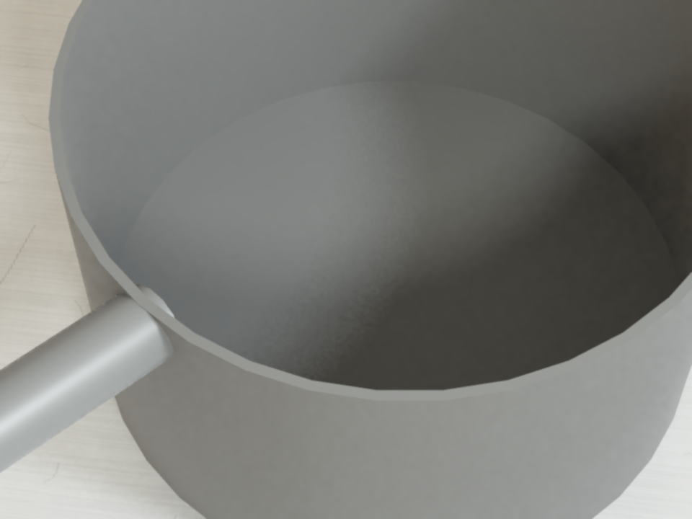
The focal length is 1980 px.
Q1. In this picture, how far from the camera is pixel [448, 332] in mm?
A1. Seen from the camera, pixel [448, 332] lies at a depth of 644 millimetres.

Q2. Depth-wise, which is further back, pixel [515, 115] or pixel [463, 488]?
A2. Ranking pixel [515, 115] and pixel [463, 488] by depth, the farther comes out as pixel [515, 115].

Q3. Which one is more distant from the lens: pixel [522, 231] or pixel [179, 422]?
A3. Comparing pixel [179, 422] and pixel [522, 231], the more distant object is pixel [522, 231].

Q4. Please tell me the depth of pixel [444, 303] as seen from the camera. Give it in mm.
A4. From the viewpoint of this photo, pixel [444, 303] is 650 millimetres away.

